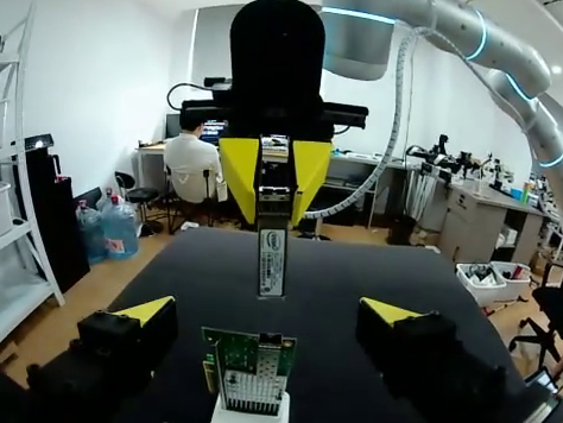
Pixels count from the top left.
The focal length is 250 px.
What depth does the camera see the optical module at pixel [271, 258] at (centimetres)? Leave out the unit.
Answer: 11.8
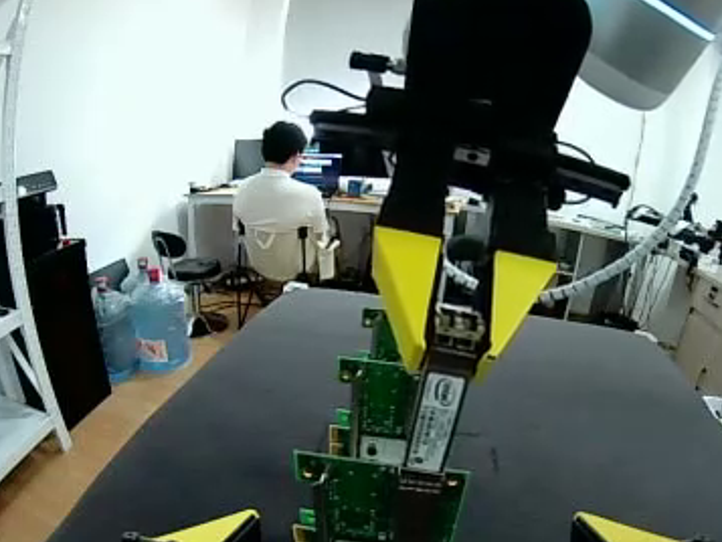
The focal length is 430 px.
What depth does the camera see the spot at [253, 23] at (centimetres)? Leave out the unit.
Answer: 303.7
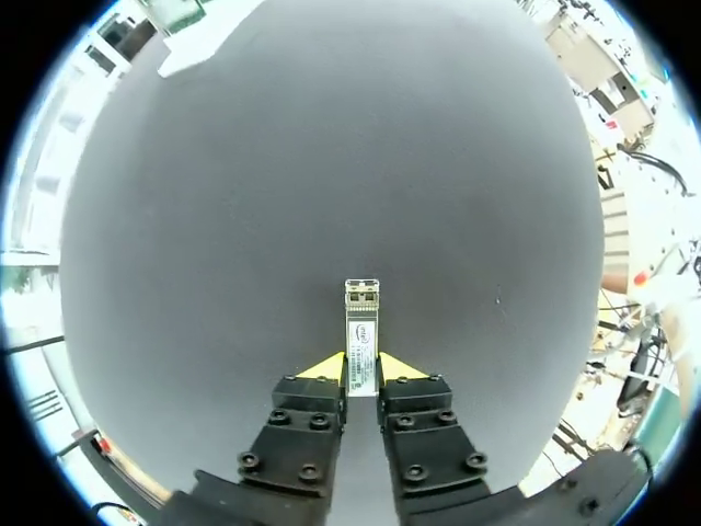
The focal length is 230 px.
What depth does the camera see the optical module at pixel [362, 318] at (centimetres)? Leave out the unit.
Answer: 10.1
